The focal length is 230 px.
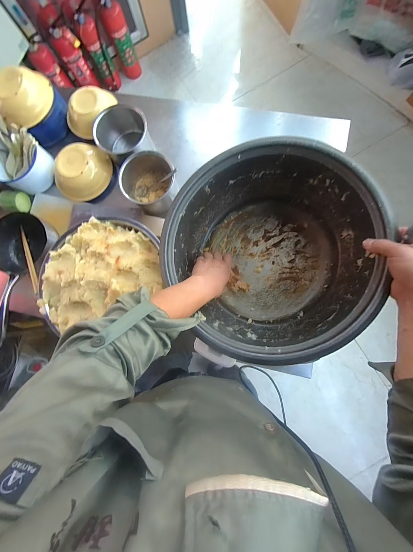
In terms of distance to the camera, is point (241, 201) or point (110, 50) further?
point (110, 50)

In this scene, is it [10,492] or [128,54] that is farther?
[128,54]

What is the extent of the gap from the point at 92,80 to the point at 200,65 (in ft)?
2.560

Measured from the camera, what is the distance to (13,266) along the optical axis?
69.3 cm

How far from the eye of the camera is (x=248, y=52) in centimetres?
167.8

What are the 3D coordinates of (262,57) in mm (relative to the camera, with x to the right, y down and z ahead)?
(411, -1600, 1672)

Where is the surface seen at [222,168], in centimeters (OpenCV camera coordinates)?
(3.3, -22.7, 47.9)

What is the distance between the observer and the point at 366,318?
0.375m

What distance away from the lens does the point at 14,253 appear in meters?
0.703

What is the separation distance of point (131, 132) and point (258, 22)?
1.778 m

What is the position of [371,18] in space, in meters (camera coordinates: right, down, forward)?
(0.988, -1.535, 1.360)

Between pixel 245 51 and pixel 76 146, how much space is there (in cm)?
174.8

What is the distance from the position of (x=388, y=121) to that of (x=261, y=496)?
2277 mm

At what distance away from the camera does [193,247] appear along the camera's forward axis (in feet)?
1.948

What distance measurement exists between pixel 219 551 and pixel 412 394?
314 mm

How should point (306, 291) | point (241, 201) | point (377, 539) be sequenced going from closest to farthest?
1. point (377, 539)
2. point (306, 291)
3. point (241, 201)

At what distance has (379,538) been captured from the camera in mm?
185

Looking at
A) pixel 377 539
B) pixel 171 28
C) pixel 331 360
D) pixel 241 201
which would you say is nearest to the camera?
pixel 377 539

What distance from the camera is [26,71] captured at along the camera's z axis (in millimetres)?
664

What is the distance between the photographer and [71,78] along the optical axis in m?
1.511

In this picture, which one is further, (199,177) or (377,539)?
(199,177)

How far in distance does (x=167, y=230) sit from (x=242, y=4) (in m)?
2.368

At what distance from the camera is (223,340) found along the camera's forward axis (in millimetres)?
443
